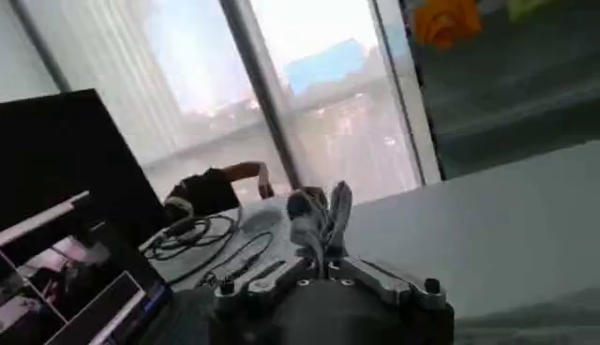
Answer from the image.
Prompt: Distance from camera: which is greater, the point at x=401, y=104 or the point at x=110, y=70?
Response: the point at x=110, y=70

Prompt: For this photo, is the point at x=283, y=61 or the point at x=164, y=169 closer to the camera?
Response: the point at x=283, y=61

Prompt: Report the point-to-point distance between the point at x=401, y=104 and the point at x=448, y=244. Roughly is fine.
Response: 1.2 m

